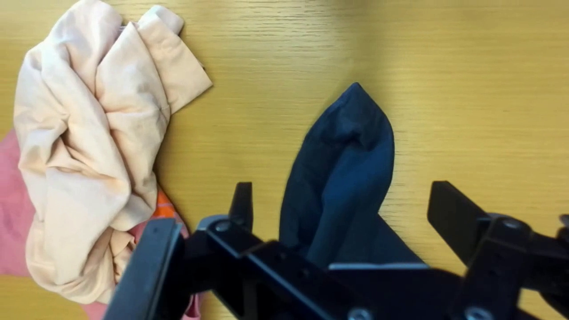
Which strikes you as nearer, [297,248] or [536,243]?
[536,243]

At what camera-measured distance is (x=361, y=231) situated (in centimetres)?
27.5

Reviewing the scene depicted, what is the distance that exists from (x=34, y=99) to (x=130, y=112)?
8.3 cm

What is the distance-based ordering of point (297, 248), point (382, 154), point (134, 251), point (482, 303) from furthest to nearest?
point (297, 248) > point (382, 154) > point (134, 251) > point (482, 303)

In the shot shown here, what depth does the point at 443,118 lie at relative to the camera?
320 mm

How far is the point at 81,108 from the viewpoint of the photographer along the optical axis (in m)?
0.288

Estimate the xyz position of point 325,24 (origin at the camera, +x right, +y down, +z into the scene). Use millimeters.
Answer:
(40, -136, 323)

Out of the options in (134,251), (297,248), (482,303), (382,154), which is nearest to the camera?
(482,303)

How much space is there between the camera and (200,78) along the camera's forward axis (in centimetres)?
32.6

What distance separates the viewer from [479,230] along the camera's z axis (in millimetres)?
124

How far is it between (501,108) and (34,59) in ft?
1.441

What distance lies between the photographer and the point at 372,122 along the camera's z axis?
0.293m

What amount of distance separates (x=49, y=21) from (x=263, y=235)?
31.8 centimetres

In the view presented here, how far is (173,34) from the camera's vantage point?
0.313 metres

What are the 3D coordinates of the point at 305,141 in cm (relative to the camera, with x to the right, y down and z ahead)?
(2.0, -2.0, 32.1)

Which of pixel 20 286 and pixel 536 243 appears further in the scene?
pixel 20 286

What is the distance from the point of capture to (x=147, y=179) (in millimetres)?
313

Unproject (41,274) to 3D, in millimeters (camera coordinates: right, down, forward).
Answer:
(-218, 101, 292)

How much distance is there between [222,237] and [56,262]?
9.89 inches

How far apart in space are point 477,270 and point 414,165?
25.2 centimetres

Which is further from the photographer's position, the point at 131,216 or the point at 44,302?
the point at 44,302

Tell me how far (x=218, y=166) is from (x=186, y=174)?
3.6 centimetres

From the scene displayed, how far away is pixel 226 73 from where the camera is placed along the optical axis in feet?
1.090
